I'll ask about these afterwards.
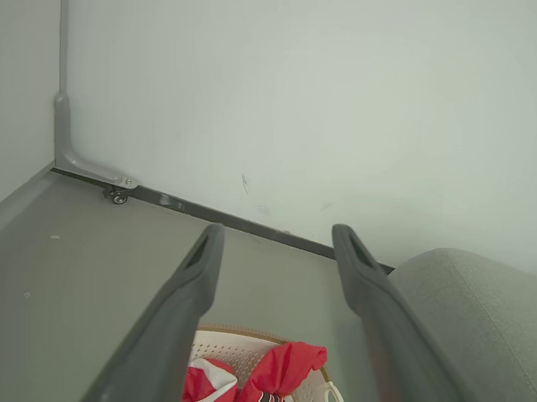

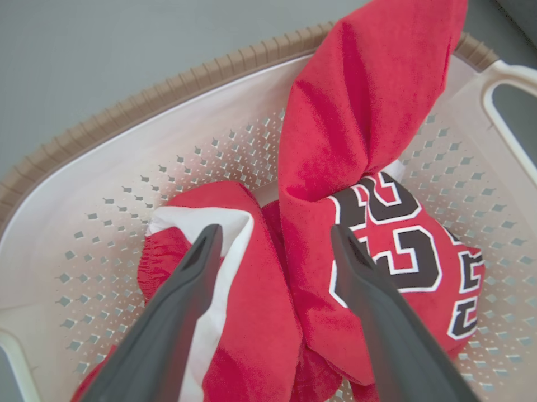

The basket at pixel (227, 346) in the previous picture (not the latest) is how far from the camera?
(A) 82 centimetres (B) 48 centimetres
(B)
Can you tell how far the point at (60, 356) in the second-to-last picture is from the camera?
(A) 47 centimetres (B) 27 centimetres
(A)
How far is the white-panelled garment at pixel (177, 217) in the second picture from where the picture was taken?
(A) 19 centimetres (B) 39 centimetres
(A)
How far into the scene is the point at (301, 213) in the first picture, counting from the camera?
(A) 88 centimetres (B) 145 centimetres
(A)
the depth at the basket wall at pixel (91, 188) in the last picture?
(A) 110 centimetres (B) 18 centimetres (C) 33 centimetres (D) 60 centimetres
(B)
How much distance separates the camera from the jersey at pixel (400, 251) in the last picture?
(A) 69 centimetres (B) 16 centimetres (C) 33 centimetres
(B)
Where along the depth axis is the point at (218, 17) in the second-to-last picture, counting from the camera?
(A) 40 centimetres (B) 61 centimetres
(B)
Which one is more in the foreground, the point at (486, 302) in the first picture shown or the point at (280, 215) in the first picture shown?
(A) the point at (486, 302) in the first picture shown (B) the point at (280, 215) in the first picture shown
(A)
